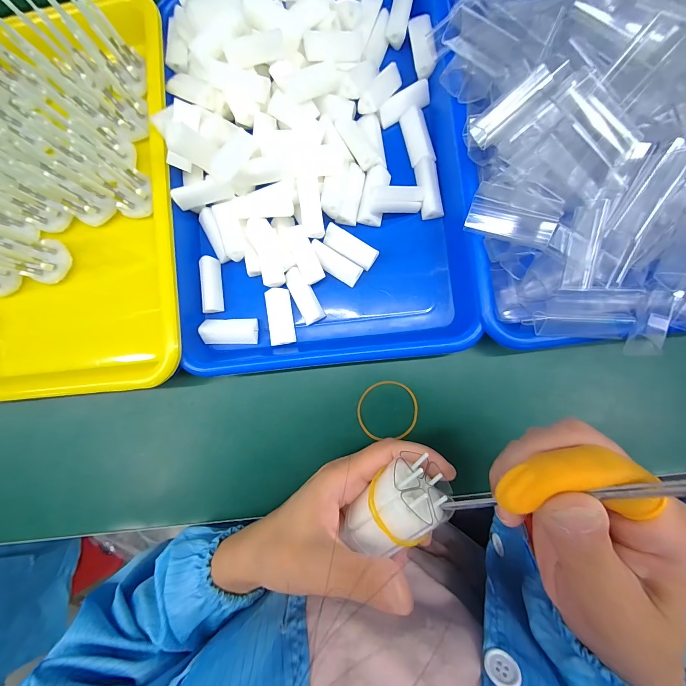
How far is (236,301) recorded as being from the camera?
263 mm

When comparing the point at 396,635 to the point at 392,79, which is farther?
the point at 392,79

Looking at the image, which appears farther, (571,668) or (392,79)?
(392,79)

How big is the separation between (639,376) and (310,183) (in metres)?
0.30

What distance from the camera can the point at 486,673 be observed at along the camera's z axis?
18.7cm

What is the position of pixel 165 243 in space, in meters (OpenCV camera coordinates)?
(-0.138, -0.077, 0.236)

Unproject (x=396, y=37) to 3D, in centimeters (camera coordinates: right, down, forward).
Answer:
(4.6, -26.3, 26.2)

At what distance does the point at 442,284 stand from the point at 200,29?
0.27m

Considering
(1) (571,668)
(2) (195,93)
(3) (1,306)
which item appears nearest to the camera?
(1) (571,668)

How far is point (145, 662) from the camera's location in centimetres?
21.9

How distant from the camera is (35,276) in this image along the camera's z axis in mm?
261

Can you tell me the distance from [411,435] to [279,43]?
0.33 m

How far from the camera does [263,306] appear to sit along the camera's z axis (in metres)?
0.26

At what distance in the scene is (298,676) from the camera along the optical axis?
6.92 inches

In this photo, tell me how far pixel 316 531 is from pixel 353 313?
0.16 m

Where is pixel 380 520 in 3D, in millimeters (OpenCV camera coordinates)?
(21, 98, 167)

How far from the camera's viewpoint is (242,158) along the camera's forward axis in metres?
0.23

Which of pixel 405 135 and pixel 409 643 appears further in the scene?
pixel 405 135

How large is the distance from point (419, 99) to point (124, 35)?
0.831 feet

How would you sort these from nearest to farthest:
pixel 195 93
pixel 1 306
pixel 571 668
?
pixel 571 668 → pixel 195 93 → pixel 1 306

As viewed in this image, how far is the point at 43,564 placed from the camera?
2.361 feet

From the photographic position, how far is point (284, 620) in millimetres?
202

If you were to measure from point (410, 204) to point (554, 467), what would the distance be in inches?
8.43
